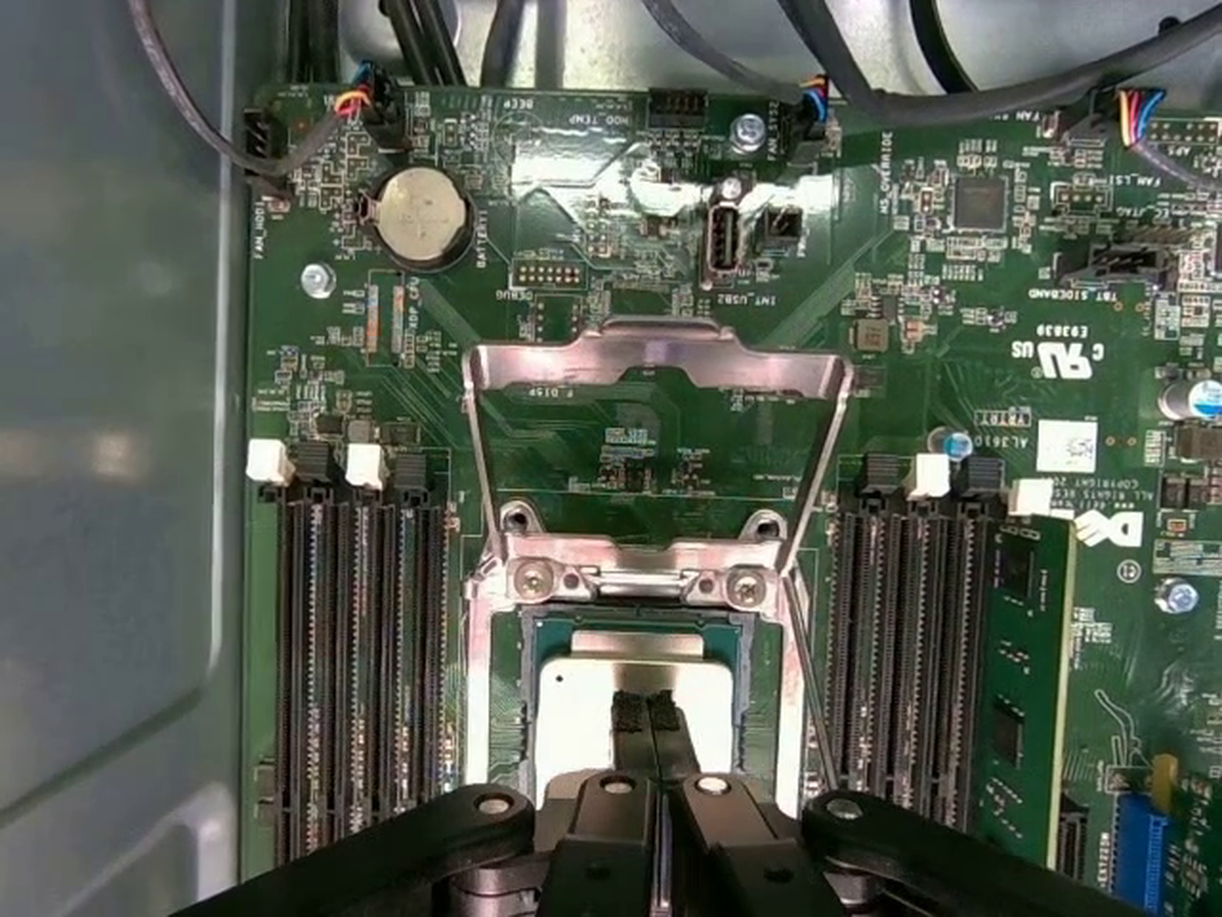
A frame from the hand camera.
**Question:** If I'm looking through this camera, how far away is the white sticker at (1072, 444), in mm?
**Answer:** 169 millimeters.

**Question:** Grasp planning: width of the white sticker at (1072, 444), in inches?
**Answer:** 0.5 inches.

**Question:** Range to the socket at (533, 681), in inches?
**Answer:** 6.6 inches.

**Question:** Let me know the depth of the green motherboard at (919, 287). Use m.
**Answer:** 0.168 meters.

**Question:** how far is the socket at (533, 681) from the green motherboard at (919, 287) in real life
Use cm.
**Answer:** 12.3 centimeters.

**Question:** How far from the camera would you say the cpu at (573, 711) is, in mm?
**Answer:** 162 millimeters.

